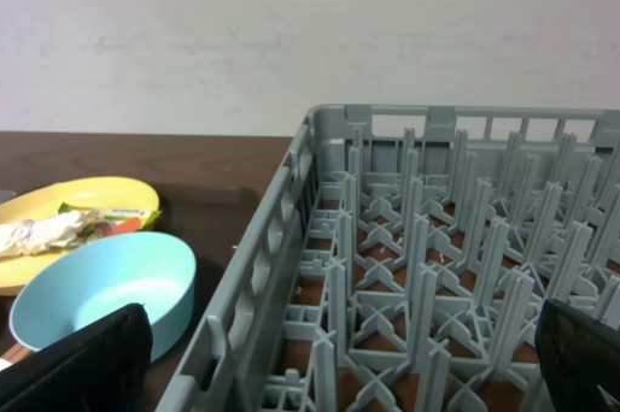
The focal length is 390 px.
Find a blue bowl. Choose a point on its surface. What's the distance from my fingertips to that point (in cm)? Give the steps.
Where the fingertips would meet: pixel (334, 336), depth ≈ 9.5 cm
Blue bowl: pixel (134, 268), depth ≈ 32.6 cm
Ahead = object depth - fingertip depth = 32.6 - 9.5 = 23.1 cm
Right of the fingertips ≈ -16.8 cm
Down from the fingertips ≈ 2.8 cm
Distance = √(ahead² + right² + down²) = √(23.1² + (-16.8)² + 2.8²) = 28.7 cm
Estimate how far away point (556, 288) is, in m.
0.28
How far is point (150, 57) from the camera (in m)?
0.58
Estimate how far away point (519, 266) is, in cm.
34.8
